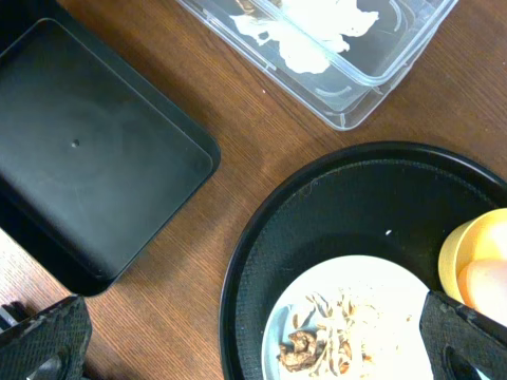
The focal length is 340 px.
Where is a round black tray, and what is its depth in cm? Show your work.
Pixel: (378, 200)
Opposite edges: (221, 303), (488, 170)
Size in the image = sqrt((488 - 221)**2 + (303 - 170)**2) = 298 px
Real size ~ 31.2 cm
Distance from the camera = focal length * real size / size in the image = 340 * 31.2 / 298 = 35.6 cm
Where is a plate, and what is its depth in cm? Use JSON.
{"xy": [367, 274], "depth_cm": 34.5}
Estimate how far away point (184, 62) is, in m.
0.37
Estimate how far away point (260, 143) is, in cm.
36.7
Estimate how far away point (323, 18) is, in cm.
35.1
